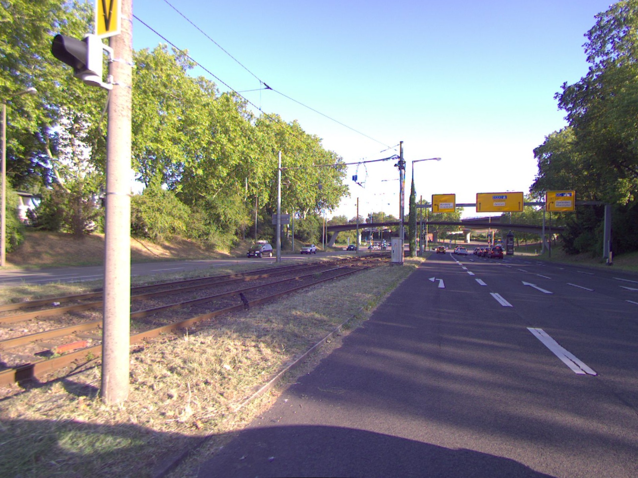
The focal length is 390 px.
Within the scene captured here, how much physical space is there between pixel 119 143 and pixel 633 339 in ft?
26.6

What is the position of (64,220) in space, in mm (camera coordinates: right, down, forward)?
(-20900, -1469, 31952)

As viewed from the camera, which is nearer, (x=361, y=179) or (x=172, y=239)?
(x=361, y=179)

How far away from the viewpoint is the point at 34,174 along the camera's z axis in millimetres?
35112

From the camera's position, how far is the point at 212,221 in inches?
1976

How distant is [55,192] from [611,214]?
171 ft

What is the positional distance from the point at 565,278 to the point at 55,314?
20.1 m

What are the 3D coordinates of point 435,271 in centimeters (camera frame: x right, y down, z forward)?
(617, 169, 2092)

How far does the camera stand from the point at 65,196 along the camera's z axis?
32.1 meters

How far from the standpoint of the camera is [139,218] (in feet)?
128

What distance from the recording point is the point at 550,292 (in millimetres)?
13018

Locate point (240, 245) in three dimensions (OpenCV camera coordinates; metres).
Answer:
(-11.53, 0.94, 57.09)

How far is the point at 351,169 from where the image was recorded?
1019 inches

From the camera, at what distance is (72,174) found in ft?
128

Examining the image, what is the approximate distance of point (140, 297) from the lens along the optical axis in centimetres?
1084

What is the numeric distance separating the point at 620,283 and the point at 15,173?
47.3m

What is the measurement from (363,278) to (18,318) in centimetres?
1083

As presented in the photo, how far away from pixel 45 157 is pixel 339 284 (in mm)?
39455

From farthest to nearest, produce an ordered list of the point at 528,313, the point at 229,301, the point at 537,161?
the point at 537,161 → the point at 229,301 → the point at 528,313

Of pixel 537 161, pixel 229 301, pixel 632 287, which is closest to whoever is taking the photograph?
pixel 229 301

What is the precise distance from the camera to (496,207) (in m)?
41.6

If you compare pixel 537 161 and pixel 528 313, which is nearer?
pixel 528 313

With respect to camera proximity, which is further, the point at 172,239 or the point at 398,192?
the point at 172,239
